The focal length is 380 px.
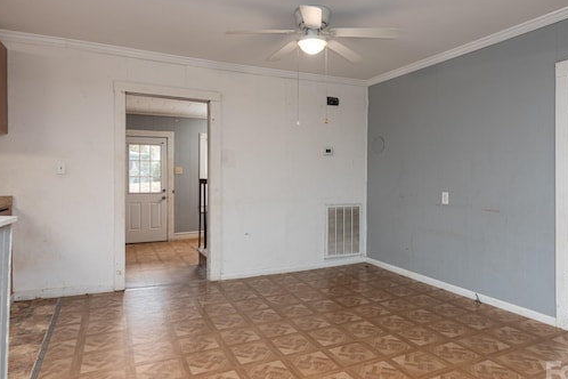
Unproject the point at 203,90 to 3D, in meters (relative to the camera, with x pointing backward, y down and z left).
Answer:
(-4.62, -1.19, 0.96)

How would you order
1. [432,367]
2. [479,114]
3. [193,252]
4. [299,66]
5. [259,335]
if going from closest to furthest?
[432,367] → [259,335] → [479,114] → [299,66] → [193,252]

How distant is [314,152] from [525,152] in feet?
8.43

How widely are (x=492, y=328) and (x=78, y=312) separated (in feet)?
12.1

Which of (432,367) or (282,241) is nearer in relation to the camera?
(432,367)

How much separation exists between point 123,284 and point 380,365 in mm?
3008

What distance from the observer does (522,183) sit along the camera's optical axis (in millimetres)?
3439

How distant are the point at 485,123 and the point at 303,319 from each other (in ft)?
8.62

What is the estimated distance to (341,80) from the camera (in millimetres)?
5318

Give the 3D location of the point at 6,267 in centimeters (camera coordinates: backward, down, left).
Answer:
(-174, 34, 122)

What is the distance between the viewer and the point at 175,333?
3.13 meters

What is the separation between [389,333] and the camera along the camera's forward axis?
3.06 m

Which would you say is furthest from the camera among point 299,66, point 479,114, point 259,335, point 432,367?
point 299,66

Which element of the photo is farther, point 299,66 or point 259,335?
point 299,66

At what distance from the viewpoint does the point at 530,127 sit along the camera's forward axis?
11.0 ft

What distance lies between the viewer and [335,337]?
3.01 meters

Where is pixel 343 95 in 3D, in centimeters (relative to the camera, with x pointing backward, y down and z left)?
(-538, -134, -86)

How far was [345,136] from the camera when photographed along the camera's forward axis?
542 cm

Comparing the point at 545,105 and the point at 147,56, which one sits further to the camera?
the point at 147,56

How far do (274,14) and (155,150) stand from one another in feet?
17.1

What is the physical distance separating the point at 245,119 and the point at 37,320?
2980 mm

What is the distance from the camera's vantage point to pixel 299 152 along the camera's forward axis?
16.9 ft

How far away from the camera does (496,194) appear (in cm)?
368
